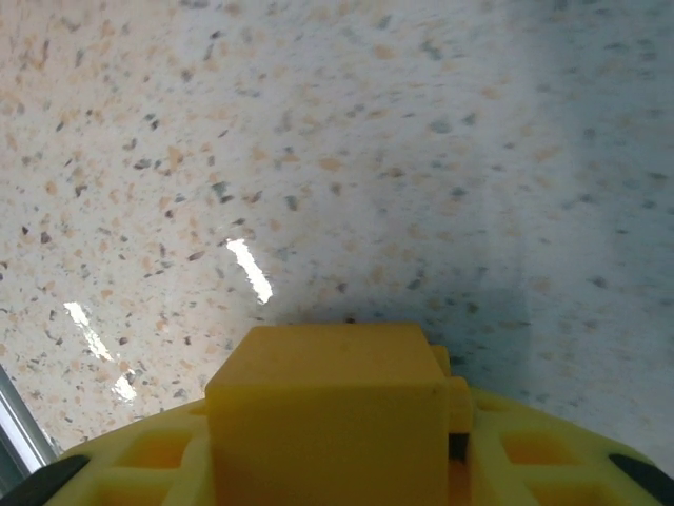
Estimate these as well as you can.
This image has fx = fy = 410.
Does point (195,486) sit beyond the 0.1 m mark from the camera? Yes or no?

no

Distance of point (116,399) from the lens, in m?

0.115 m

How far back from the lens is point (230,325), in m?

0.104 m

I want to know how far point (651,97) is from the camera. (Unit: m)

0.080 m

